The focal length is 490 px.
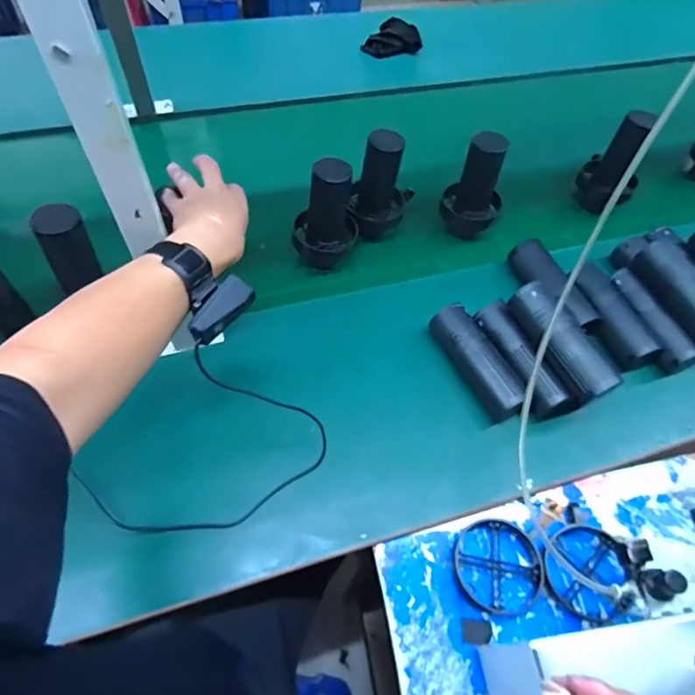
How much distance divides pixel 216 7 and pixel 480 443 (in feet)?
8.075

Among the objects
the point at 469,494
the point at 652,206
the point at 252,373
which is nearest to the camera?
the point at 469,494

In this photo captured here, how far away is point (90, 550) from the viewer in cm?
54.1

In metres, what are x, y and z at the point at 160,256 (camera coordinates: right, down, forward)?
(-0.173, -0.084, 0.452)

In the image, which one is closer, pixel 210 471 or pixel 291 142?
pixel 210 471

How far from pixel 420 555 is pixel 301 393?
0.252 metres

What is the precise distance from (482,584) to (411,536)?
0.302ft

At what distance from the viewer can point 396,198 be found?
0.778 meters

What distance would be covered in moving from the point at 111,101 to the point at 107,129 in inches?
0.86

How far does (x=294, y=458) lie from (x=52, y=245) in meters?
0.386

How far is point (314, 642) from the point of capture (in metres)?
1.218

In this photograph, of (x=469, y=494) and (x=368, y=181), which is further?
(x=368, y=181)

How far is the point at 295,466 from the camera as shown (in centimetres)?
61.8

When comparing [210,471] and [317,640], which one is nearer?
[210,471]

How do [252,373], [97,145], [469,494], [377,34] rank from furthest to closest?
[377,34] → [252,373] → [469,494] → [97,145]

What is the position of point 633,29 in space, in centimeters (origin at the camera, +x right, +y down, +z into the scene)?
(78.9, -87.9, 135.2)

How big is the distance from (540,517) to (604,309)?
0.302 meters

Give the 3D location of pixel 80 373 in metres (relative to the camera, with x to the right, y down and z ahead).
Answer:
(-0.202, 0.020, 0.370)

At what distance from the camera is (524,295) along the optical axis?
0.636m

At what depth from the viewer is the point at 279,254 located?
2.596 ft

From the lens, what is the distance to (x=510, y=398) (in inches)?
24.37

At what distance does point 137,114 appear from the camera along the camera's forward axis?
0.922m

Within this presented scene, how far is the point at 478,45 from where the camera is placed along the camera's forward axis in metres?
1.161
